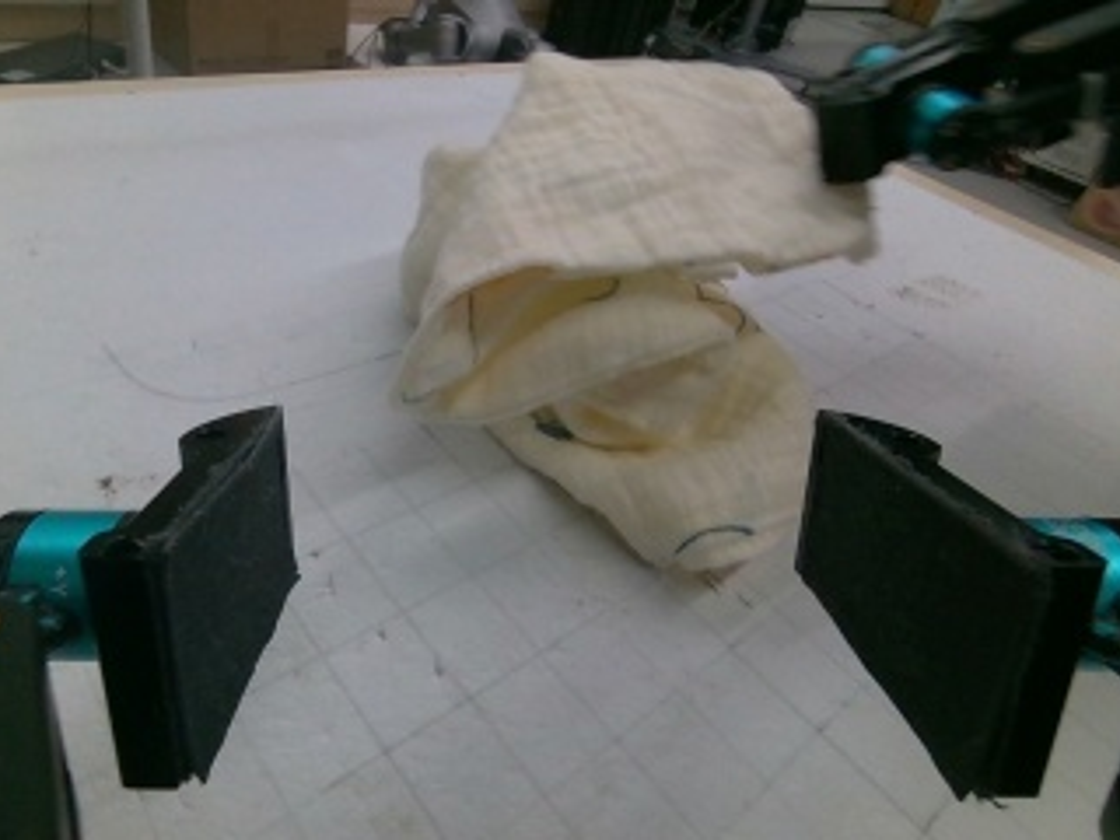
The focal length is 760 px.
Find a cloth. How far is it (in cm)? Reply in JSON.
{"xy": [638, 183], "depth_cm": 17.4}
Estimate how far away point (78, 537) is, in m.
0.07
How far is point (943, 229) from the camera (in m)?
0.41
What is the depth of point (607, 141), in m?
0.18
